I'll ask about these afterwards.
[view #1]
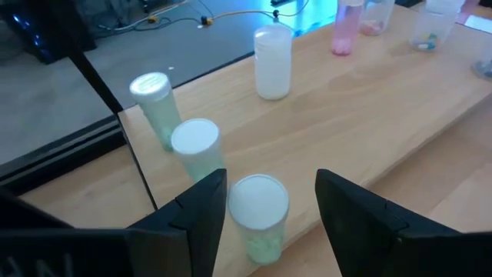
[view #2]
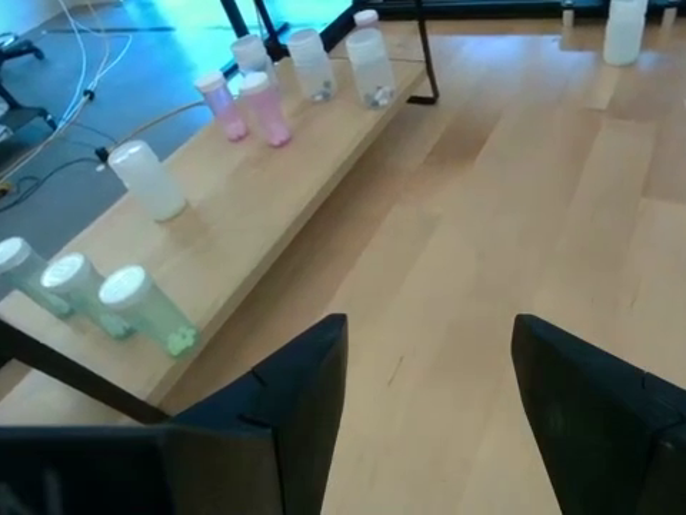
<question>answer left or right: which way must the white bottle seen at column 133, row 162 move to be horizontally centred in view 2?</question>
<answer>right</answer>
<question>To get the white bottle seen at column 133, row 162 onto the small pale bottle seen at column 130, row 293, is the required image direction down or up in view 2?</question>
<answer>down</answer>
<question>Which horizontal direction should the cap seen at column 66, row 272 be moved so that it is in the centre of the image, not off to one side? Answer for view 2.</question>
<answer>right</answer>
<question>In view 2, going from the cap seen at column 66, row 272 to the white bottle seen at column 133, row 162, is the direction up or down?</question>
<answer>up</answer>
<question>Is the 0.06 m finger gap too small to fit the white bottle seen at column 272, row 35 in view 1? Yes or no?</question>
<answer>no</answer>
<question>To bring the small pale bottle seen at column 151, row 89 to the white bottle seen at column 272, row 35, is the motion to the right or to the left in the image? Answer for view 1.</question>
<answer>right</answer>
